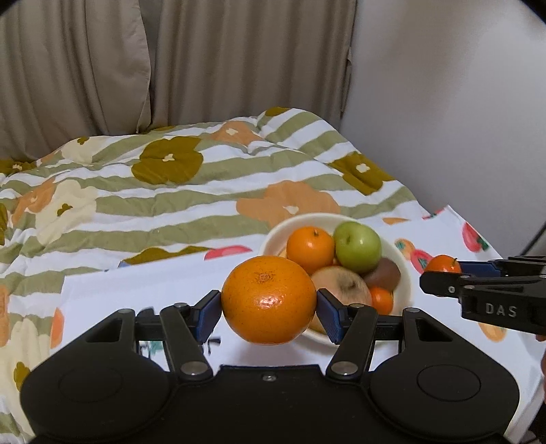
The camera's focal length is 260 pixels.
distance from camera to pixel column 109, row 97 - 81 cm.
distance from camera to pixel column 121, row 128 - 93 cm.
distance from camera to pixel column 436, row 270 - 17 cm.
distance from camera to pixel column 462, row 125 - 66 cm.
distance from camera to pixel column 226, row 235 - 61 cm.
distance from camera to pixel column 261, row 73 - 108 cm.
